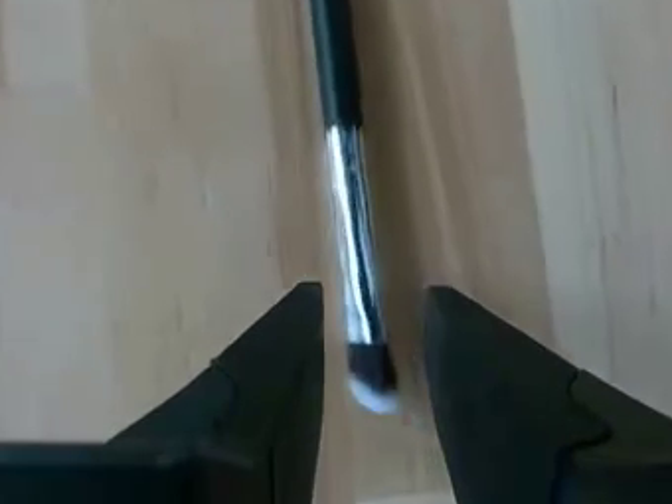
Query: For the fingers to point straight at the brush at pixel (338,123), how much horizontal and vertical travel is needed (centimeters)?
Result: 0.8 left, 2.8 up
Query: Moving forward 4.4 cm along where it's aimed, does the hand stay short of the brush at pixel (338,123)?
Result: No.
